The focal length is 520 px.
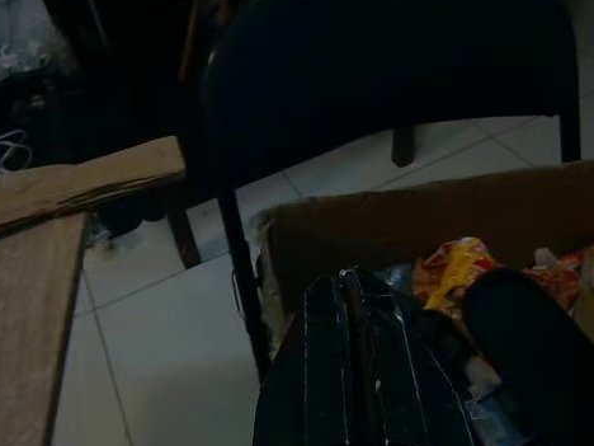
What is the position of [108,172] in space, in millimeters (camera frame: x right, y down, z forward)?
(-117, -32, 328)

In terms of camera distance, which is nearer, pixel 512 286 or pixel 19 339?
pixel 19 339

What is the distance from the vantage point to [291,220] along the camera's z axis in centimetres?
53.0

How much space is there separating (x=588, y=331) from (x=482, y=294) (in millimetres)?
132

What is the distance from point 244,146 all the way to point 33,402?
0.377 m

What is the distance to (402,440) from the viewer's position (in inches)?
2.57

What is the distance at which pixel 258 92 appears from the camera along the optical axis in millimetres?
545

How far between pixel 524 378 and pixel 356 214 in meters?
0.212

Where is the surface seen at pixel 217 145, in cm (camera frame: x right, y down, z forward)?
(-8.3, -8.2, 55.7)

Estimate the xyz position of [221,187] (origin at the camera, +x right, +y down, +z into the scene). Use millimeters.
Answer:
(-82, -39, 577)

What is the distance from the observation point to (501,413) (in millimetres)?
449

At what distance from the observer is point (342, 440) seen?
2.66 inches

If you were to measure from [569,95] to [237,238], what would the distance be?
417 millimetres

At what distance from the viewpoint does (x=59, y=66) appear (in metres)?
1.580

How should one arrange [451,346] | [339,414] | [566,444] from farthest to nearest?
1. [451,346]
2. [566,444]
3. [339,414]

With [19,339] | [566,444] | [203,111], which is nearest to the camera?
[19,339]

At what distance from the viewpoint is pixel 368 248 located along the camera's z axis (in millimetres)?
565

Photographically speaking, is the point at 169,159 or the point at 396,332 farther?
the point at 169,159

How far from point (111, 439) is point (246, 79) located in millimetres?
717

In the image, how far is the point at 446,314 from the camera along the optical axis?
0.490 m

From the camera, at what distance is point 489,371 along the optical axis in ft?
1.575

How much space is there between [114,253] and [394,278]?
2.831 ft

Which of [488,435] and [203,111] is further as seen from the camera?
[203,111]
